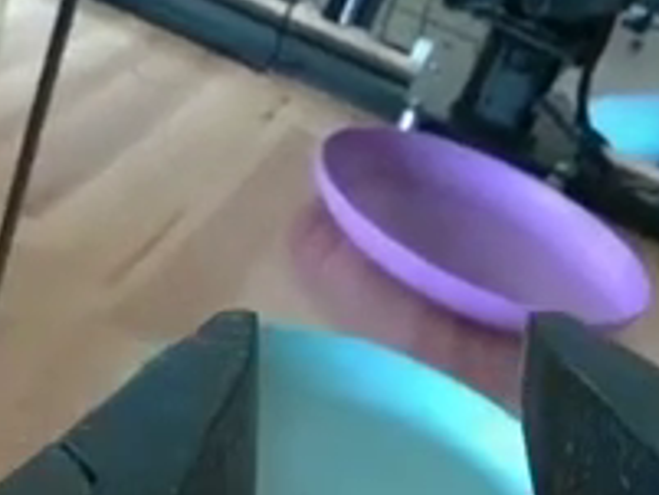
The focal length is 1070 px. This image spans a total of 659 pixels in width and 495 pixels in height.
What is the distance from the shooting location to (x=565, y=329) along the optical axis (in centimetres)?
10.1

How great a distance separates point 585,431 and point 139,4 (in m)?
0.716

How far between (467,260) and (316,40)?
0.934 feet

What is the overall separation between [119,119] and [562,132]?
33.0cm

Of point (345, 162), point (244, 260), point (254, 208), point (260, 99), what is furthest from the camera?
point (260, 99)

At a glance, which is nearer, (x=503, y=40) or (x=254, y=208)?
(x=254, y=208)

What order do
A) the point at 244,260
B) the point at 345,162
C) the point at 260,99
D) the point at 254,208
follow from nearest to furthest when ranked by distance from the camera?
the point at 244,260, the point at 254,208, the point at 345,162, the point at 260,99

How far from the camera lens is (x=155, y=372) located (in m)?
0.090

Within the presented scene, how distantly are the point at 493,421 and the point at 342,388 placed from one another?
0.198ft

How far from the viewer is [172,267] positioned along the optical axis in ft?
1.543

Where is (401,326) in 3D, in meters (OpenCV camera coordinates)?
(0.033, 0.036, 0.501)

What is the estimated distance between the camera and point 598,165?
0.755 meters

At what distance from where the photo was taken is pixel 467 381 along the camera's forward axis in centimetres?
47.8

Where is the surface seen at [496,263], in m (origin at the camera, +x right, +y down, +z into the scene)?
(0.093, 0.008, 0.600)

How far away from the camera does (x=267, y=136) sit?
0.645 meters

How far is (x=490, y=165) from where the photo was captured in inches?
26.38

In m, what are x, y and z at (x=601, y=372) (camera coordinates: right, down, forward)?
(0.023, 0.010, 0.090)

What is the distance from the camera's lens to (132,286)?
44.3 cm

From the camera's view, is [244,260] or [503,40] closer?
[244,260]

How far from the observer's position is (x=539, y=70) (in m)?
0.721

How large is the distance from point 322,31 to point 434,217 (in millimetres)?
251

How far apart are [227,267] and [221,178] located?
0.304 ft
